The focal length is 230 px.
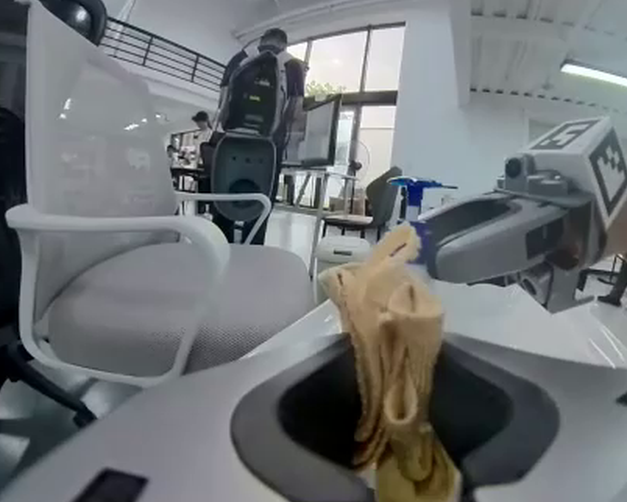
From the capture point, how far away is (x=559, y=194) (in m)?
0.10

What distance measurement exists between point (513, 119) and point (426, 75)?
163.2cm

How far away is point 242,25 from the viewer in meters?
4.07

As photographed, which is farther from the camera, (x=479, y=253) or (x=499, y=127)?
(x=499, y=127)

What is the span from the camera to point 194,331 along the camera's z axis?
20.9 centimetres

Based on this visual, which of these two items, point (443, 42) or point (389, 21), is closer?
point (443, 42)

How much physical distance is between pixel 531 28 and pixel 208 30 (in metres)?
5.67

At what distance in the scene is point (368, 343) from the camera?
0.09 m

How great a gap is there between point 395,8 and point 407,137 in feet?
8.57

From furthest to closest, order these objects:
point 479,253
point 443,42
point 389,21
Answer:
point 389,21 → point 443,42 → point 479,253

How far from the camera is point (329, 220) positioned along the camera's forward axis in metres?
1.62

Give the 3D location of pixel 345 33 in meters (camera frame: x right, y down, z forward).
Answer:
(0.364, -4.385, 3.620)

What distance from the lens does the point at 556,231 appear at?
0.10m

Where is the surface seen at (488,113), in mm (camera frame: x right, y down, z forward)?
(2602, -2127, 2554)

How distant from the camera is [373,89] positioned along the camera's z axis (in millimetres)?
3661

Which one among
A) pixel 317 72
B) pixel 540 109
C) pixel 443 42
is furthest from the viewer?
pixel 317 72

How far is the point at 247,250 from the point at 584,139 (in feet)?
2.21

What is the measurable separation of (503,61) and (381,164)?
258.3cm

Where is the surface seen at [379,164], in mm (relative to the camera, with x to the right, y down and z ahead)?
(1154, -1571, 3953)

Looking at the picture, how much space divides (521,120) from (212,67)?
614.0 centimetres

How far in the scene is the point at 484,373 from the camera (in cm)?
5.7

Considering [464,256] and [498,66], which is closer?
[464,256]

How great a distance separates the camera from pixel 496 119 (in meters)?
2.51
